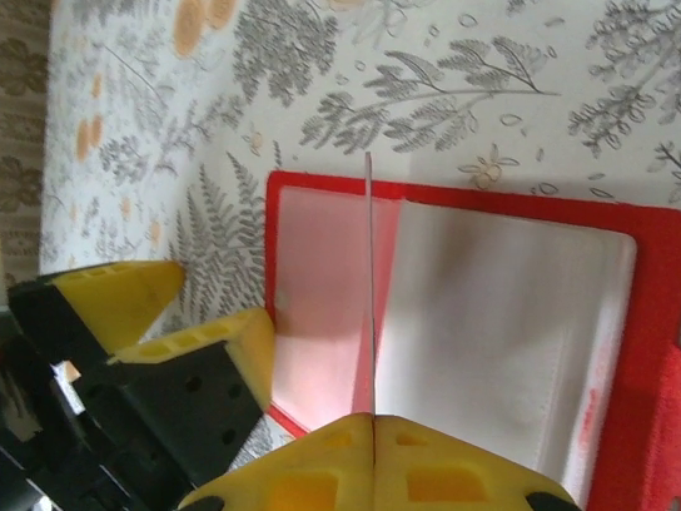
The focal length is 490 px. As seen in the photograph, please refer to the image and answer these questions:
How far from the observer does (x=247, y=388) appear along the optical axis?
0.185 meters

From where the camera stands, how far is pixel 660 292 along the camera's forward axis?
10.5cm

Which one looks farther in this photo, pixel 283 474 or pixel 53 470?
pixel 53 470

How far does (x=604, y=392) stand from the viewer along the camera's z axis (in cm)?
11.1

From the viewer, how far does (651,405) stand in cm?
10.6

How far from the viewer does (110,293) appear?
0.265 meters

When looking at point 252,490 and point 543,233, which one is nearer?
point 252,490

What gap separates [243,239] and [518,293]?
14.8 centimetres

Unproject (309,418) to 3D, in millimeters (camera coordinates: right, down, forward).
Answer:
(-12, 65, 197)

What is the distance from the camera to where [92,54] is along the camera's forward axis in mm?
443

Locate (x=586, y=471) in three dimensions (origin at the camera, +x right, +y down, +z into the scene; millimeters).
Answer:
(59, 52, 114)

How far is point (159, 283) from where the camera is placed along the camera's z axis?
280mm

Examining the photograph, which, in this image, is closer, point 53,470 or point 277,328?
point 53,470

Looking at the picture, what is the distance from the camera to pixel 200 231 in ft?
0.908

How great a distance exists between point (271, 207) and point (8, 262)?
55.4cm

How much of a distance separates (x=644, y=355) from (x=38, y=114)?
2.334ft

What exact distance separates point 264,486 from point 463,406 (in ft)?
0.302
